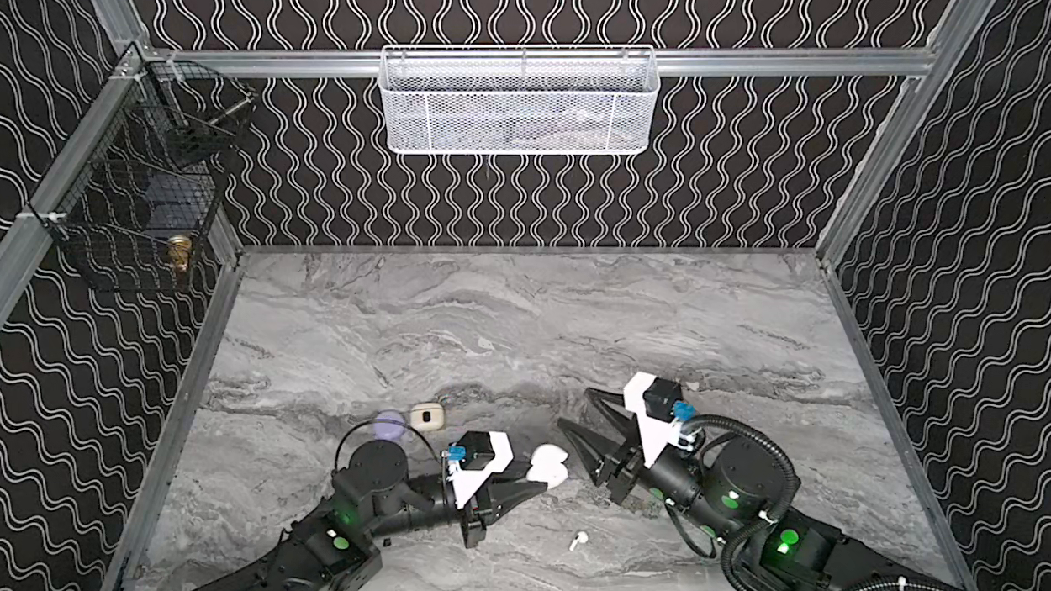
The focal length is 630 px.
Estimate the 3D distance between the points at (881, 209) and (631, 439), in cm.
79.9
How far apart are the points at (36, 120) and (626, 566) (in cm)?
93.5
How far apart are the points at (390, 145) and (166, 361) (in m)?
0.52
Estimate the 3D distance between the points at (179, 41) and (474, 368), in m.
0.68
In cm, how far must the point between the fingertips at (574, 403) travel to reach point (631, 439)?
8.6
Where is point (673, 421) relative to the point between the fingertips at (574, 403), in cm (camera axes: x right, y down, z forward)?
7.8, 0.2, -10.9
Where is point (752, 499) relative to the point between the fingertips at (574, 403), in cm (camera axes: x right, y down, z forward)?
13.3, 6.1, -15.9
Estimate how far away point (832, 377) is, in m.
1.04
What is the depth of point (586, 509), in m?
0.90
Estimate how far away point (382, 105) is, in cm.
88.9
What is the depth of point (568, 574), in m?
0.85
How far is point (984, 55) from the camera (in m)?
0.88
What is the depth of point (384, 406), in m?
1.01
